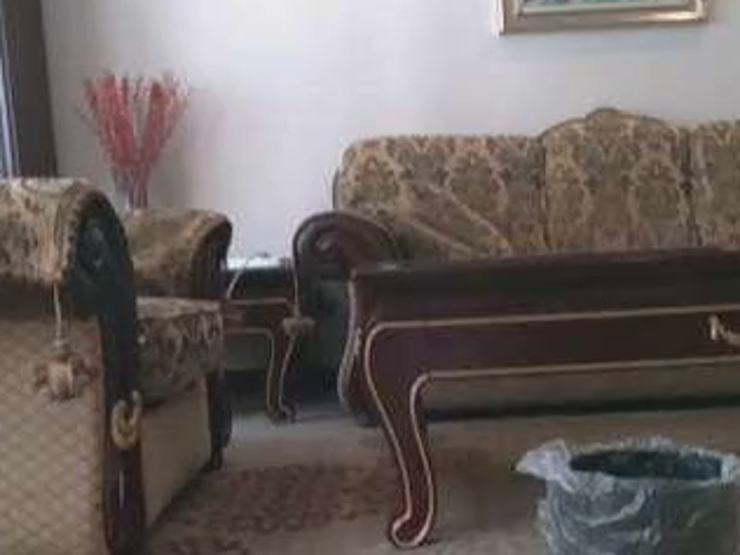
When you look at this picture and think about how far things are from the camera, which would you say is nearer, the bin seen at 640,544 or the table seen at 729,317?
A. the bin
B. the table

A.

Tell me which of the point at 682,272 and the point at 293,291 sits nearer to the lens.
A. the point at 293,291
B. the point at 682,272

B.

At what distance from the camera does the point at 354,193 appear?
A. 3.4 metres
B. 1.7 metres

A.

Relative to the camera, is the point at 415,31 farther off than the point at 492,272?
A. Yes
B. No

A.

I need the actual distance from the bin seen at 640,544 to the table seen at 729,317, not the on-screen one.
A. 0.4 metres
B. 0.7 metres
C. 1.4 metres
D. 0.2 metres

B.

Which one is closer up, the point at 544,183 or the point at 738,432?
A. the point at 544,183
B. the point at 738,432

B.

